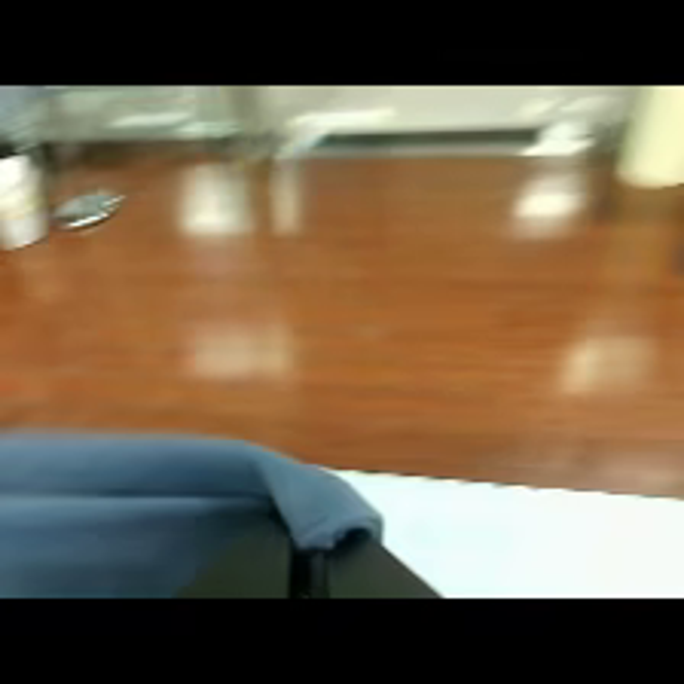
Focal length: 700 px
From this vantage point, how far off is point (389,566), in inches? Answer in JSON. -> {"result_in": 5.8}
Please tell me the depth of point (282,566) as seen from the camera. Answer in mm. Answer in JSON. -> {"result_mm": 150}
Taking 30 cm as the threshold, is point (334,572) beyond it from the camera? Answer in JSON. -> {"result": false}
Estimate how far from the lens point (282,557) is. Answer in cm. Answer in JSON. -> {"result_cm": 15.4}
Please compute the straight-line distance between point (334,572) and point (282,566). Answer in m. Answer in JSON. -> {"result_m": 0.011}
